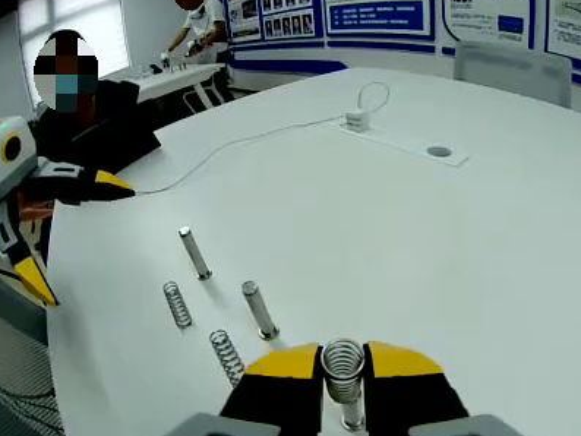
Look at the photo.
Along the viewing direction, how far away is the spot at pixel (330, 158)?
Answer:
47.3 cm
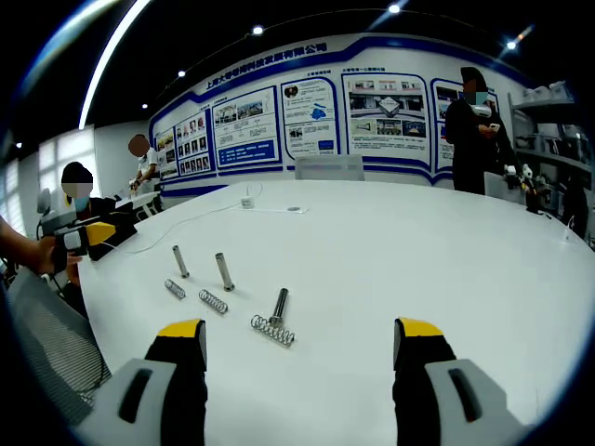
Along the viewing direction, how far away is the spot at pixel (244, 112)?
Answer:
229.5 cm
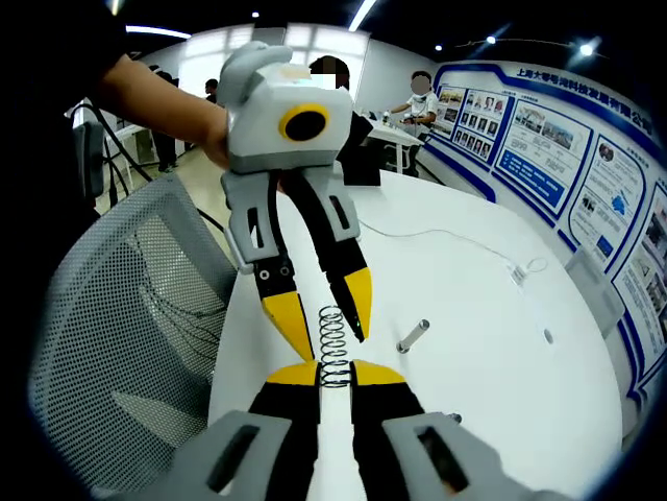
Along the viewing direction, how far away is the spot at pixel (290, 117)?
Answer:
9.2 cm
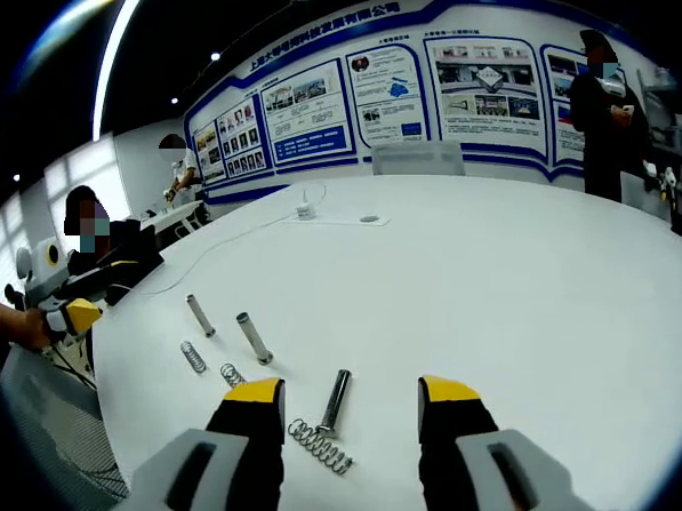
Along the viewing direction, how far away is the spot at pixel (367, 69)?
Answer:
173.6 cm
